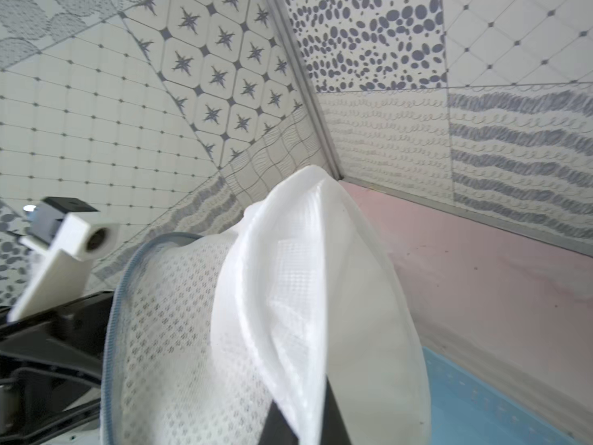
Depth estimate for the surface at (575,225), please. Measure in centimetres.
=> 47.3
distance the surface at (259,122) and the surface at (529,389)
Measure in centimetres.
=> 73.3
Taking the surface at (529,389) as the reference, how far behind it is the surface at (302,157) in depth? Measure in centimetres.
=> 48.3
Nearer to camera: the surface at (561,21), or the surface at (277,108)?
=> surface at (561,21)
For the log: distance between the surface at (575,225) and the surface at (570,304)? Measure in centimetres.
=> 14.4
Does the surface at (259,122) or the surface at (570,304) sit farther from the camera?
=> surface at (259,122)
